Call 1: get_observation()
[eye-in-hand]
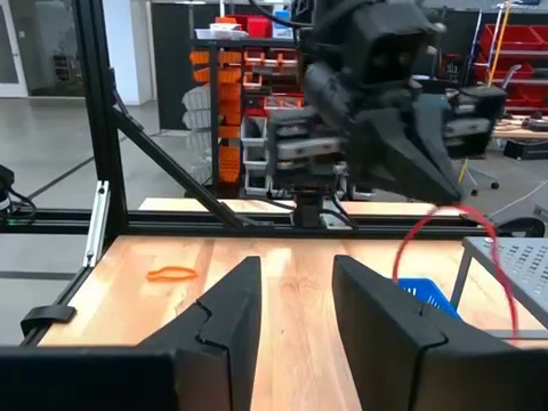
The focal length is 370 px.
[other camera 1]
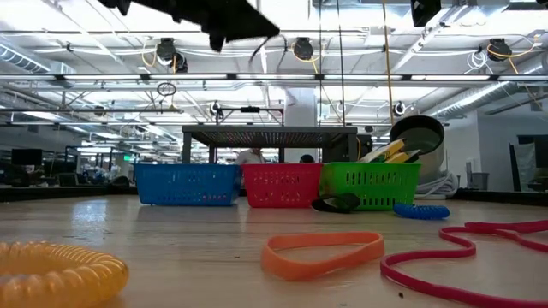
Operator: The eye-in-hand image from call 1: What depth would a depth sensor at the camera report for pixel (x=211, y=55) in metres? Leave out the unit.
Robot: 2.39
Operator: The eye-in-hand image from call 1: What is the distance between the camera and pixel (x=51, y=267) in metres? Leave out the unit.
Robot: 2.03
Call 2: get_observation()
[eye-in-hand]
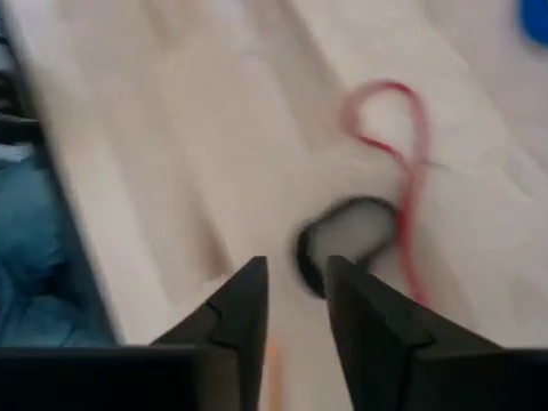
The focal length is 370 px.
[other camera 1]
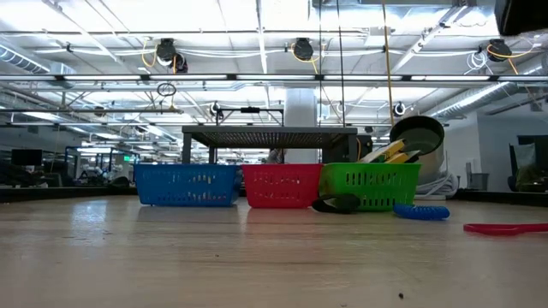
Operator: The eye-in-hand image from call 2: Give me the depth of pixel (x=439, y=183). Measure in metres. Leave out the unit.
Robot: 0.16
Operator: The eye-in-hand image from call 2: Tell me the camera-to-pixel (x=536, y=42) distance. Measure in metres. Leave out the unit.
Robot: 0.15
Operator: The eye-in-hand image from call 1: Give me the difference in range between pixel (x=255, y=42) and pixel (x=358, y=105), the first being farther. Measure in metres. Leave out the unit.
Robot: 2.01
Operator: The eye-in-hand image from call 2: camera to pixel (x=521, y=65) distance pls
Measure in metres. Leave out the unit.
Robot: 0.15
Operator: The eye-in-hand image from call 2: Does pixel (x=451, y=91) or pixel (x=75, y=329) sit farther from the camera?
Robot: pixel (x=75, y=329)
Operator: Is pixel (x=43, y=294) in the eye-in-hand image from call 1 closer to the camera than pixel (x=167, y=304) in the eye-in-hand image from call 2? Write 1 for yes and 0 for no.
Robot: 0
